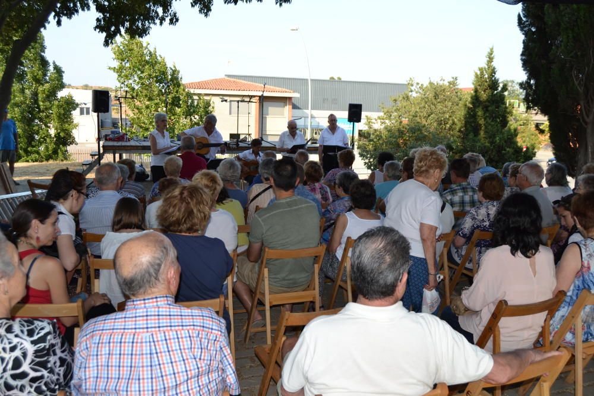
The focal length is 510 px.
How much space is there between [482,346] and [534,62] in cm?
1246

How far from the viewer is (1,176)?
28.5 ft

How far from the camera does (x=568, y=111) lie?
12.2 meters

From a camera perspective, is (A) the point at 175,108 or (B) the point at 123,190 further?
(A) the point at 175,108

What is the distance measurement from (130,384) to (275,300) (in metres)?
2.01

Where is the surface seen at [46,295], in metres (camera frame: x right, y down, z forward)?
(-1.30, 0.51, 2.65)

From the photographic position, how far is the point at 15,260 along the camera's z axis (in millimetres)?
1986

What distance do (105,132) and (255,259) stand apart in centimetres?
2545

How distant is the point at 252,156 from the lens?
10031 mm

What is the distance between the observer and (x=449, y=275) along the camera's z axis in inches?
211

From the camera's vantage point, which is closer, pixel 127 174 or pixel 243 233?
pixel 243 233

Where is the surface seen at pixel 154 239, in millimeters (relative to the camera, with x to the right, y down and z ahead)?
(-544, 159, 1957)

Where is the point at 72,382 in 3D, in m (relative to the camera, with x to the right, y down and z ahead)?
(-0.82, 0.67, 1.86)

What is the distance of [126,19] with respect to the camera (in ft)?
34.3

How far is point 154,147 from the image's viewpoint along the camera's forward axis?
27.4ft

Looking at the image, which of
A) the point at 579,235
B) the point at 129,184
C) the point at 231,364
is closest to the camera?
the point at 231,364

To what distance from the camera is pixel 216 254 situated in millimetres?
2980

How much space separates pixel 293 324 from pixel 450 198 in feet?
10.4

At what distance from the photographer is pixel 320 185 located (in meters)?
5.46

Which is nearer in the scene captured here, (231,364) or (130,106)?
(231,364)

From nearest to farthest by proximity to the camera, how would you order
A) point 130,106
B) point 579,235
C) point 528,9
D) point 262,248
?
point 579,235, point 262,248, point 528,9, point 130,106

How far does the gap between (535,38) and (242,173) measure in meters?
9.23

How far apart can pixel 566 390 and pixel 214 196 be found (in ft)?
8.93
